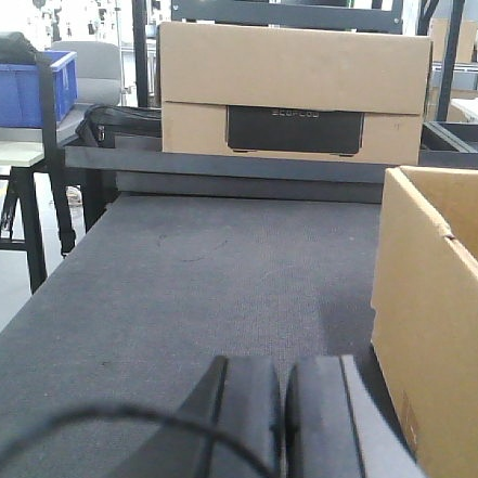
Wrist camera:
> Check whether the width of the carton located at [248, 91] is under 0.1 meters.
No.
> Need the carton located at [248, 91]'s length. (Unit: meters) No need to be exact.
0.47 meters.
> So how far away from us is the blue plastic bin in this picture? (Unit: meters) No need to be exact.
1.41 meters.
> At what distance from the camera does the carton located at [248, 91] appear? (Unit: meters) No need to be exact.
0.95 meters.
